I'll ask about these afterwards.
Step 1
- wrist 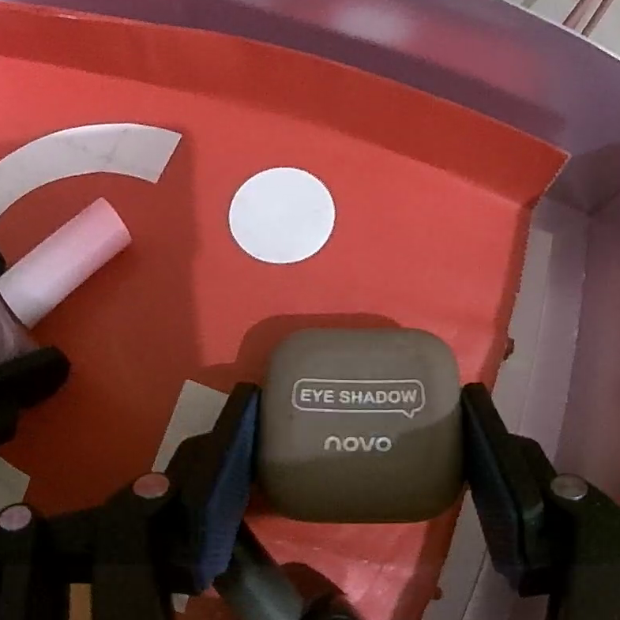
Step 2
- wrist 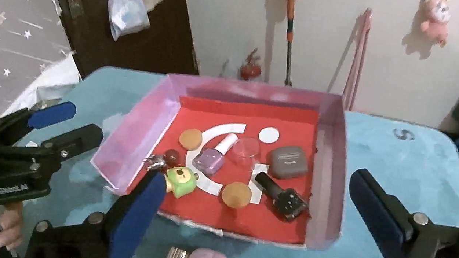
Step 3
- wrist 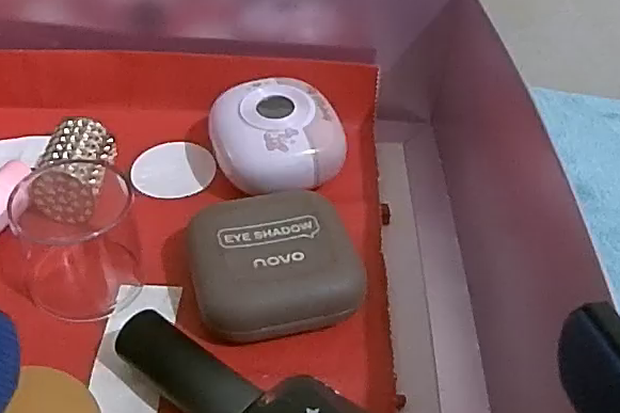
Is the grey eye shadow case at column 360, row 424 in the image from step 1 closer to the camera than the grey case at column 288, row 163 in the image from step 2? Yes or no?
yes

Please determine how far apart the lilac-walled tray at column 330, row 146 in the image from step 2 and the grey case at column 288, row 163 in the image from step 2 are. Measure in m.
approx. 0.086 m

